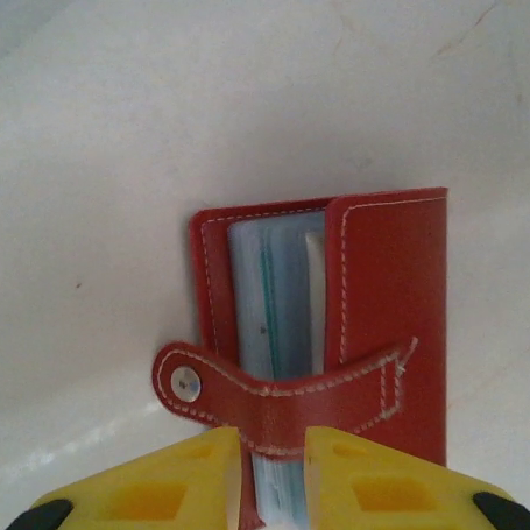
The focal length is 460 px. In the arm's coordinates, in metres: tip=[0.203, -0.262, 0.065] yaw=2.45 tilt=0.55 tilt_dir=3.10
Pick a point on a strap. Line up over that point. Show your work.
Strap: pixel (299, 390)
Where the gripper would land: (230, 406)
Gap right in the image ≈ 0.014 m
Gap up in the image ≈ 0.005 m
Image right, in the arm's axes = (cos(yaw), sin(yaw)) = (cos(2.45), sin(2.45)) = (-0.770, 0.638)
Image up, in the arm's axes = (-sin(yaw), cos(yaw)) = (-0.638, -0.770)
Move = gap right × image right + gap up × image up = 0.014 × (-0.770, 0.638) + 0.005 × (-0.638, -0.770) = (-0.014, 0.005) m
Goal = tip + move = (0.203, -0.262) + (-0.014, 0.005) = (0.189, -0.257) m
Distance to move = √((-0.014)² + 0.005²) = 0.015 m
Already lined up (within 0.02 m)? 0.015 < 0.02, so yes
